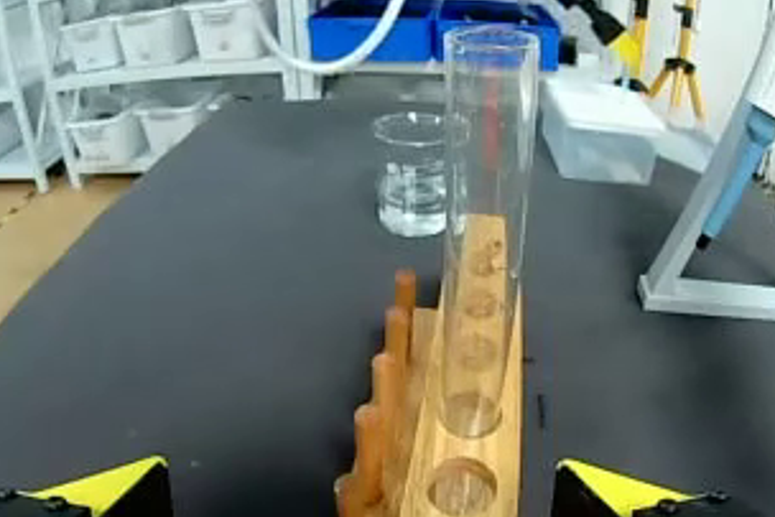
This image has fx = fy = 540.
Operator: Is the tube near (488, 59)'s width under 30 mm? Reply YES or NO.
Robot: YES.
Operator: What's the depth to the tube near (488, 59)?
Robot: 10.2 cm.
